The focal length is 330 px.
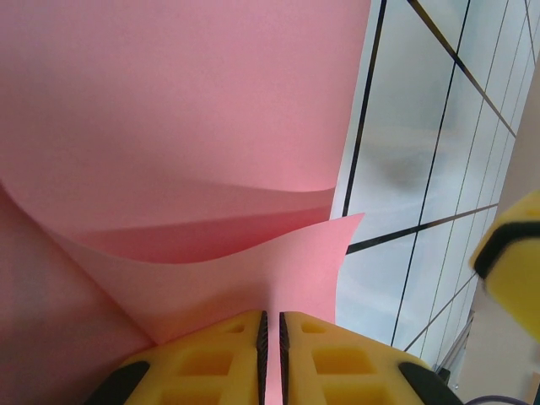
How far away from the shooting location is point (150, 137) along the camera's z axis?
6.1 cm

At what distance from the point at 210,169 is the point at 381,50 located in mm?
86

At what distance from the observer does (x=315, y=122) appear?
0.10 metres

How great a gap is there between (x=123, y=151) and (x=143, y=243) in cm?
1.8

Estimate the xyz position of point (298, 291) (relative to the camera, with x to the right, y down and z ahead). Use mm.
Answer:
(9, 27, 105)

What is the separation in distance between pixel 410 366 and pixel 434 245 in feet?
0.69

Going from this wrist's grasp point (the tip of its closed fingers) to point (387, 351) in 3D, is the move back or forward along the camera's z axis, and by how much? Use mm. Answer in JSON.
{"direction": "back", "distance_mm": 26}

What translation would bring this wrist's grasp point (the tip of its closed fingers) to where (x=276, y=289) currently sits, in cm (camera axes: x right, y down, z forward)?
(0.1, -0.9, 0.3)

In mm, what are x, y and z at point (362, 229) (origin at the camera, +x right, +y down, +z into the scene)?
(40, 10, 141)

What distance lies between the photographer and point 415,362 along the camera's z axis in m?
0.06

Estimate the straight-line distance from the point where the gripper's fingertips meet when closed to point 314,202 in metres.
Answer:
0.04

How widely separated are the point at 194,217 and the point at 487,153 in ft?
1.17

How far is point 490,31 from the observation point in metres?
0.23

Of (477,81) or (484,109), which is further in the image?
(484,109)

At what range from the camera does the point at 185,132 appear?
66mm

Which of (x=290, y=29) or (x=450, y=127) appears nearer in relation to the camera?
(x=290, y=29)

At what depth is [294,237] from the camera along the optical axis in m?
0.10

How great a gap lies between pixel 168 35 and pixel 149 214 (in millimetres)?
33

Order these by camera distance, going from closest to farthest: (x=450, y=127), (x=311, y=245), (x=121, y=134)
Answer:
(x=121, y=134) < (x=311, y=245) < (x=450, y=127)

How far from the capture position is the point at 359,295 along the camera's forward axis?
0.509ft

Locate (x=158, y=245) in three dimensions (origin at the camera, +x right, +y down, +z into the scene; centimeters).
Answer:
(-2.2, 0.8, 6.7)

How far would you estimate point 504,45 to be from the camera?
28.3cm

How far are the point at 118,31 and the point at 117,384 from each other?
0.192 feet

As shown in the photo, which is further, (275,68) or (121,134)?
(275,68)

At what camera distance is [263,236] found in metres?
0.09

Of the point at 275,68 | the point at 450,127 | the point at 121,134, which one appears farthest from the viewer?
the point at 450,127

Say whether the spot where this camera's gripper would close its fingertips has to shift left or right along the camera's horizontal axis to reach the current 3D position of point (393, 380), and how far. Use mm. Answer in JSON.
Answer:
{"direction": "right", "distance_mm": 20}
